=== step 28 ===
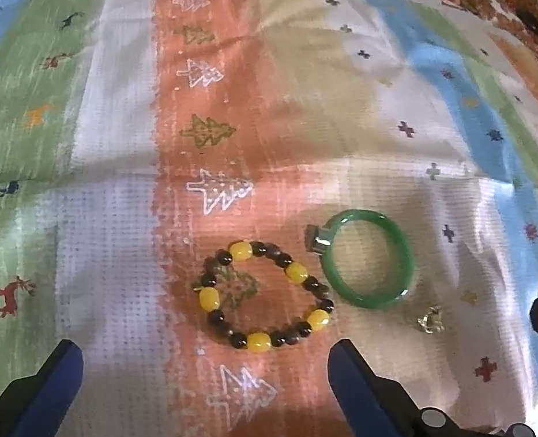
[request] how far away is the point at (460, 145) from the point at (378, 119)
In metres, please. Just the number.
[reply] 0.104
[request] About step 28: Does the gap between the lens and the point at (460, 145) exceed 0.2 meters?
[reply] Yes.
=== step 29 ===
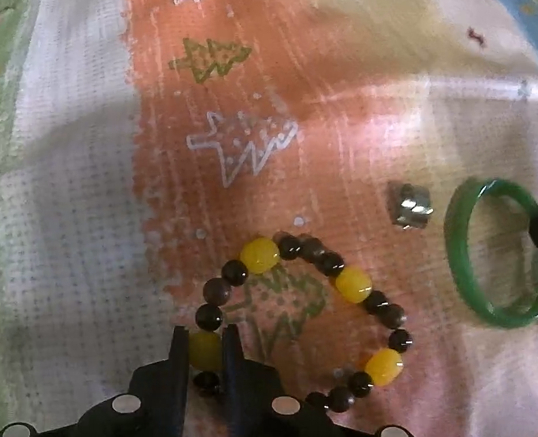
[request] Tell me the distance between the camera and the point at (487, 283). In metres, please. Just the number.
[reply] 0.143
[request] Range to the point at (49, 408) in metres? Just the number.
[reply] 0.098
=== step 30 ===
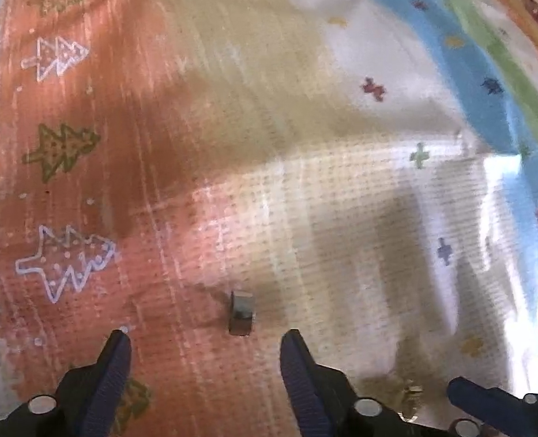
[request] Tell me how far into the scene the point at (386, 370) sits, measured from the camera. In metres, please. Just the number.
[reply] 0.158
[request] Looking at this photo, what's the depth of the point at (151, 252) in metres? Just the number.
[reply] 0.139
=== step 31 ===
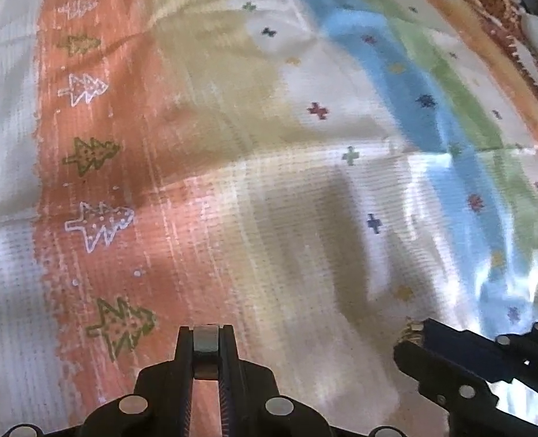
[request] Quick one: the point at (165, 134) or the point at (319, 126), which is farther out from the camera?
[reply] point at (319, 126)
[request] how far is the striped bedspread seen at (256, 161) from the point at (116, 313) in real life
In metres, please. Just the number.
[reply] 0.137
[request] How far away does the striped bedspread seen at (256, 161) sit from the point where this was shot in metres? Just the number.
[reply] 0.244
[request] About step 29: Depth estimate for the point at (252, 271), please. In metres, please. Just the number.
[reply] 0.130
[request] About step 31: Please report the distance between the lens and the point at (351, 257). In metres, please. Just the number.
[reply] 0.247
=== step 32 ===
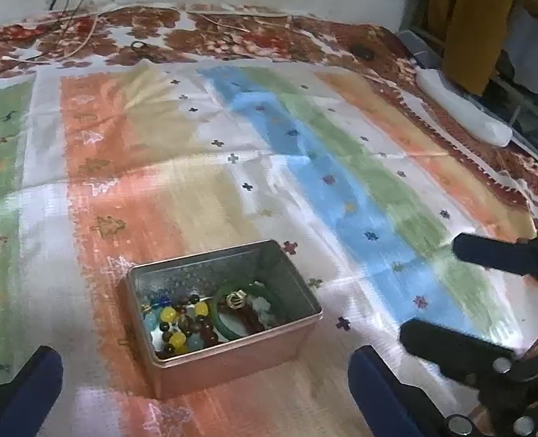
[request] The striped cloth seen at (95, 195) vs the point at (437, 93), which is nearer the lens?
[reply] striped cloth seen at (95, 195)
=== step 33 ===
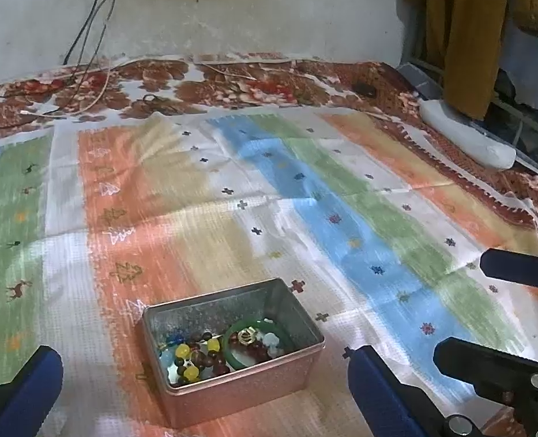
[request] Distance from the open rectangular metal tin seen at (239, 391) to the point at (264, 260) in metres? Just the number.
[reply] 0.218
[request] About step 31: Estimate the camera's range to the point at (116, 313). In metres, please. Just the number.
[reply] 0.188
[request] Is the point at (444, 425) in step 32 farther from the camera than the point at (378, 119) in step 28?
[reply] No.
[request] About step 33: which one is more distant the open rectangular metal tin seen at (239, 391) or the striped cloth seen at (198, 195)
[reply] striped cloth
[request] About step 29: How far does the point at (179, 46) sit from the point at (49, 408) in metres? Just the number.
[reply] 0.181
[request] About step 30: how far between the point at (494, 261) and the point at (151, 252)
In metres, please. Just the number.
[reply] 0.203
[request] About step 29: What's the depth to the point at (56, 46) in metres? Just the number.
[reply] 0.162
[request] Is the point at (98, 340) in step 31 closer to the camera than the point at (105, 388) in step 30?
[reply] No.
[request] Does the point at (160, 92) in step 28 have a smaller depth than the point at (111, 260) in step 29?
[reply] No.
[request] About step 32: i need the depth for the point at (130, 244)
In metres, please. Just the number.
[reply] 0.363
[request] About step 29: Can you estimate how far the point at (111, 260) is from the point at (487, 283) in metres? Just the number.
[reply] 0.165
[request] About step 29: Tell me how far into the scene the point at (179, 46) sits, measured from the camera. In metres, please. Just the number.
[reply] 0.169
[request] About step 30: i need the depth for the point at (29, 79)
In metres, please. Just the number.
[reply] 0.161
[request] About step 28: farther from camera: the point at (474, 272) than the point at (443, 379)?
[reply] Yes.
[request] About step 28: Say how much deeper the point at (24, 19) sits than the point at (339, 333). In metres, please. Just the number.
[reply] 0.090
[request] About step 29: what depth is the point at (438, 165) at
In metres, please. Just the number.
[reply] 0.159
